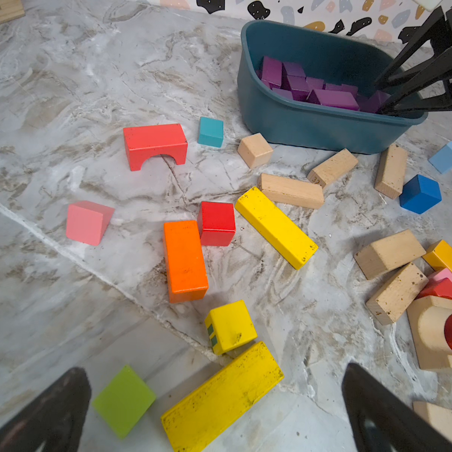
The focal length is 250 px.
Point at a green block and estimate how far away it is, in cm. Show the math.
Location: (125, 399)
Edge pixels: (107, 385), (141, 417)
Size in pixels = sqrt((141 - 107)^2 + (417 - 385)^2) = 47 px
True size ≈ 2.9 cm
Distance = focal length * true size / size in pixels = 250 * 2.9 / 47 = 15.4 cm
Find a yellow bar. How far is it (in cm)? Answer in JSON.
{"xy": [223, 395], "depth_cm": 17.5}
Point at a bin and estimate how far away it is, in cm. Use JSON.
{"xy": [309, 122], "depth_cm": 29.4}
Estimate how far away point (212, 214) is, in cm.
22.4
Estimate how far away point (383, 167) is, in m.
0.332
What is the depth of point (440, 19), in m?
0.258
